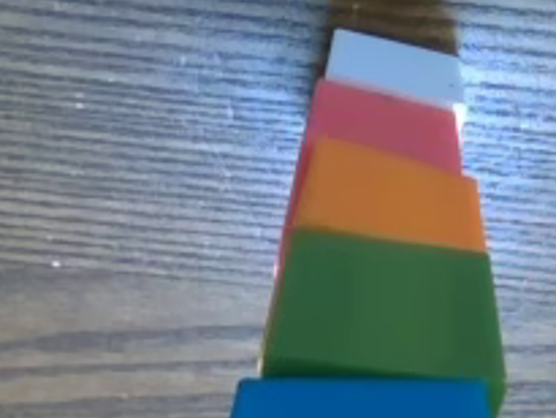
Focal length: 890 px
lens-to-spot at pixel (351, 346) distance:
0.101 m.
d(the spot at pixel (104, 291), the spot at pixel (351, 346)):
0.126 m.
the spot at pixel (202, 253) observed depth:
0.209 m.
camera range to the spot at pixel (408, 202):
0.123 m.
